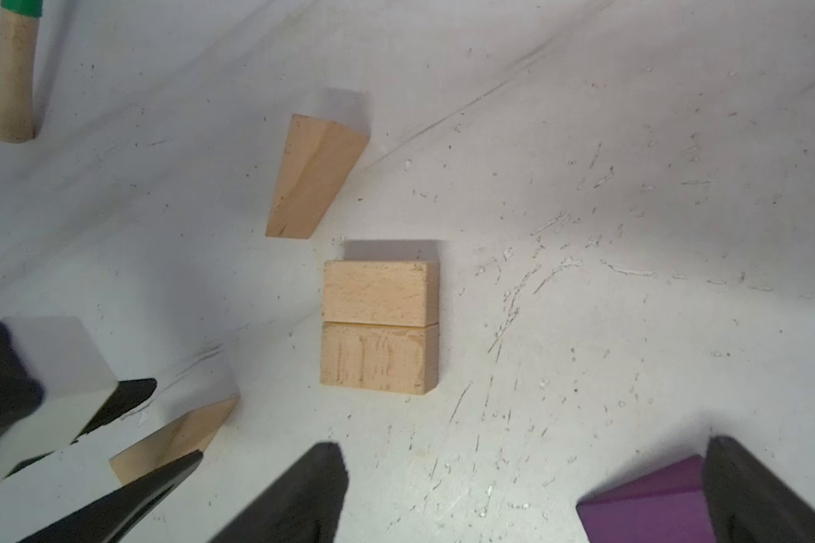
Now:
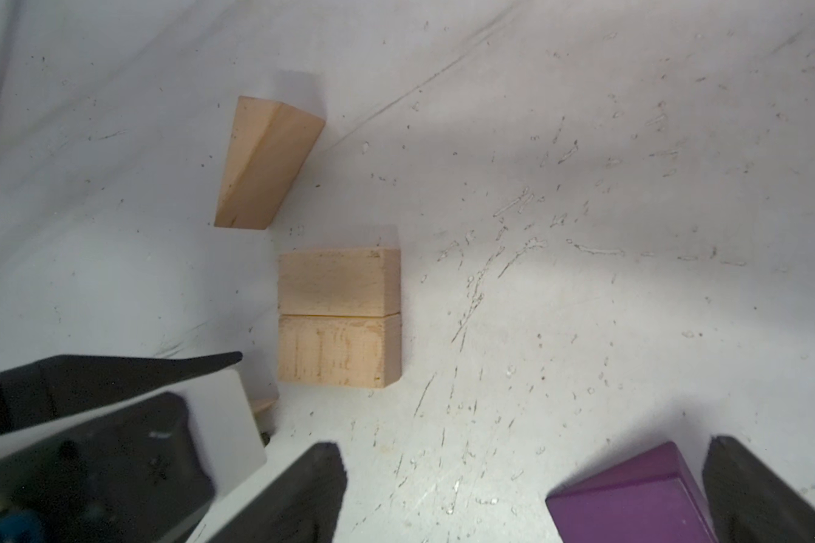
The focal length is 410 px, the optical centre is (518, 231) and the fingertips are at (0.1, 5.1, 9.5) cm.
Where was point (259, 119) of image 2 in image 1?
[311, 136]
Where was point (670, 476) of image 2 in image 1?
[696, 488]
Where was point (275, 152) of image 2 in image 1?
[323, 168]
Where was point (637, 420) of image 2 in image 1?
[666, 433]
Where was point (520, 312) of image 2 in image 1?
[555, 327]
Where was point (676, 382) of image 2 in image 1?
[704, 398]
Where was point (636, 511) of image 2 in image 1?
[665, 520]
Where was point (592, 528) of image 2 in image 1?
[620, 534]
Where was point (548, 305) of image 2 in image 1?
[582, 321]
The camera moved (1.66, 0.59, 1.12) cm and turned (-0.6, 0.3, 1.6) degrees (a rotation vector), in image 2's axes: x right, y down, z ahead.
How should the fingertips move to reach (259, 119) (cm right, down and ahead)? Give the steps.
Same point in image 1: (311, 136)
Lens distortion: small
Without the rotation = (311, 136) rotated by (0.6, -0.3, -1.6) degrees = (305, 137)
Disparity in x = 305 - 259 = 46 px
Pixels from centre = 305 - 518 = -213 px
Depth = (focal length × move right - pixels from centre × move ahead) / disparity = (410 × 1.66 - (-213) × 1.12) / 46 = (680.6 - (-238.56)) / 46 = 919.16 / 46 = 20.0 cm
Right of the camera ≈ -12.7 cm
Down from the camera ≈ -5.1 cm
Offset = (right, down, depth) - fingertips = (-12.7, -5.1, 20.0) - (0.1, 5.1, 9.5) = (-12.8, -10.2, 10.5) cm
Is that point where the fingertips would close? no
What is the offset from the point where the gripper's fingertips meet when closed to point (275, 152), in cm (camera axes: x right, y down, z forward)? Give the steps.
Same point in image 1: (323, 168)
Lens distortion: small
Without the rotation = (323, 168) rotated by (0.6, -0.3, -1.6) degrees = (318, 169)
Disparity in x = 318 - 275 = 43 px
Pixels from centre = 318 - 518 = -200 px
Depth = (focal length × move right - pixels from centre × move ahead) / disparity = (410 × 1.66 - (-200) × 1.12) / 43 = (680.6 - (-224)) / 43 = 904.6 / 43 = 21.0 cm
Right of the camera ≈ -12.5 cm
Down from the camera ≈ -3.7 cm
Offset = (right, down, depth) - fingertips = (-12.5, -3.7, 21.0) - (0.1, 5.1, 9.5) = (-12.6, -8.8, 11.5) cm
Is that point where the fingertips would close? no
